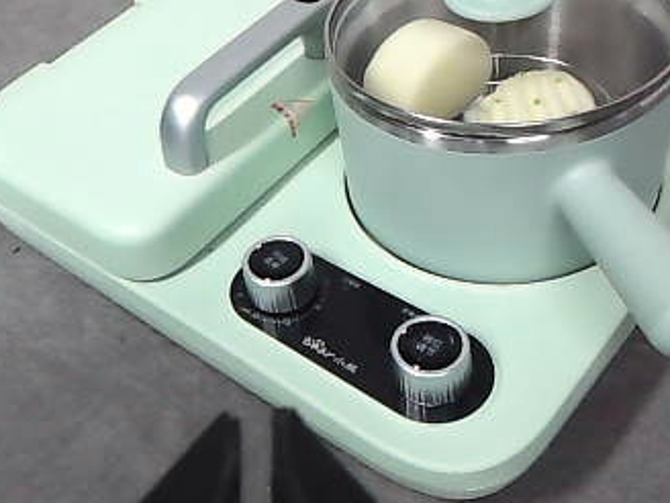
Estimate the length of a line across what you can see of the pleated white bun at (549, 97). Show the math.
Actual size ≈ 4.7 cm
Endpoints: (483, 97), (593, 97)
Size in the image = 593 - 483 = 110 px
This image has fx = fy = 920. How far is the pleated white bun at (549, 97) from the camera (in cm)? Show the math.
Distance from the camera = focal length * actual size / size in the image = 920 * 4.7 / 110 = 39.3 cm
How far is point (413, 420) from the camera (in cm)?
37.5
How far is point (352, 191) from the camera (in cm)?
45.3
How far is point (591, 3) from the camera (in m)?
0.433
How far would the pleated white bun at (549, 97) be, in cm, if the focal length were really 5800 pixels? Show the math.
Distance from the camera = focal length * actual size / size in the image = 5800 * 4.7 / 110 = 247.8 cm
